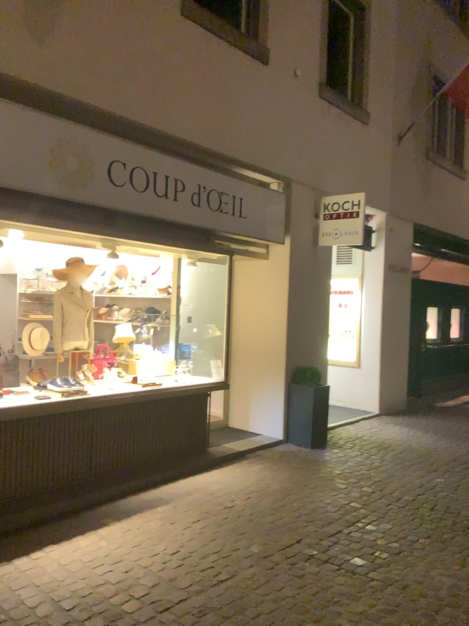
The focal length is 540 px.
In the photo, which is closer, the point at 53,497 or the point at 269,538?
the point at 269,538

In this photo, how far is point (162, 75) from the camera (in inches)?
183

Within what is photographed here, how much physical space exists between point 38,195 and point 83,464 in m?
2.29

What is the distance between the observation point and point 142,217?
4730 mm

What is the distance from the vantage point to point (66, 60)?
3993mm

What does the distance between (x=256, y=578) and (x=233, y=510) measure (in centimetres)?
103

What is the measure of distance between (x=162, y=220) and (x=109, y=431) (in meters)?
1.94

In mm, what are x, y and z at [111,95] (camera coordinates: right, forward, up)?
(-991, 4335, 1751)

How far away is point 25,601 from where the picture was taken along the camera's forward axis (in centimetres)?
293

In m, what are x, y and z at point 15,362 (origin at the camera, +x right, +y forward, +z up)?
(-1.95, 4.81, -0.44)

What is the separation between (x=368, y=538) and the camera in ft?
12.6

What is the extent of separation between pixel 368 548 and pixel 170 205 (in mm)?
3223

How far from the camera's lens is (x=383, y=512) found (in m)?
4.30

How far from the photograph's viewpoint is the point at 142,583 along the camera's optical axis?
10.3ft

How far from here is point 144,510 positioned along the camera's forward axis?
4.17 metres

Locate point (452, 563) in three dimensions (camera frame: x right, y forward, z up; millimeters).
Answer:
(1380, 3438, -1587)

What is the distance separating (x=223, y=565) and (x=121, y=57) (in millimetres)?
3876

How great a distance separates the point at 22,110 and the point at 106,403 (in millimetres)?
2396

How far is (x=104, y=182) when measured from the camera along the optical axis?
4.35 m
